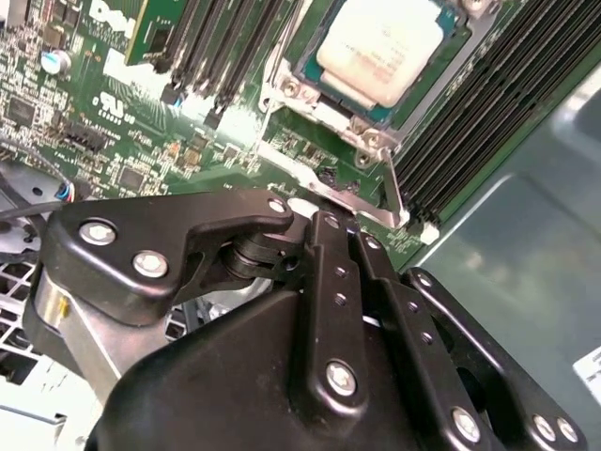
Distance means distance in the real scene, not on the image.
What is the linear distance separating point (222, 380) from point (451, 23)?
0.16 meters

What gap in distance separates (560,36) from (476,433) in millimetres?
172

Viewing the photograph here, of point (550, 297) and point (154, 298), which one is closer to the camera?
point (154, 298)

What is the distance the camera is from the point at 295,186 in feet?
0.66

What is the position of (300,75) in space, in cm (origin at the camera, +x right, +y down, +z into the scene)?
(0.1, -6.6, 16.6)

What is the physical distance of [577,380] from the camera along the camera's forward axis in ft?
0.39

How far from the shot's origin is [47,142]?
0.621ft

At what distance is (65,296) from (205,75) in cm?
12.6

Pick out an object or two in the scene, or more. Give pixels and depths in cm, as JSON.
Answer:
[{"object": "cpu cover", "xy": [328, 110], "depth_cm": 17.4}, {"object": "slim metal locking lever", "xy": [388, 184], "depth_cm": 19.6}]

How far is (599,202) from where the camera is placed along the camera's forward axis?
140 mm

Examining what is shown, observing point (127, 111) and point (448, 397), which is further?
point (127, 111)

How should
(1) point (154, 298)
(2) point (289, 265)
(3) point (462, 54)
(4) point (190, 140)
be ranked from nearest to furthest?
(1) point (154, 298) < (2) point (289, 265) < (3) point (462, 54) < (4) point (190, 140)

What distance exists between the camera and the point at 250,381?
6.2 centimetres

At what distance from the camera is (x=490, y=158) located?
0.621ft

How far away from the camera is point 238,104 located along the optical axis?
178mm

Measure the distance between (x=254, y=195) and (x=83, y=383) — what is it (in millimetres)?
124

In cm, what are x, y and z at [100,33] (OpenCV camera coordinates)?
(-8.7, -8.4, 16.2)

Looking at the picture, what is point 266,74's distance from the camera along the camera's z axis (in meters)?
0.17
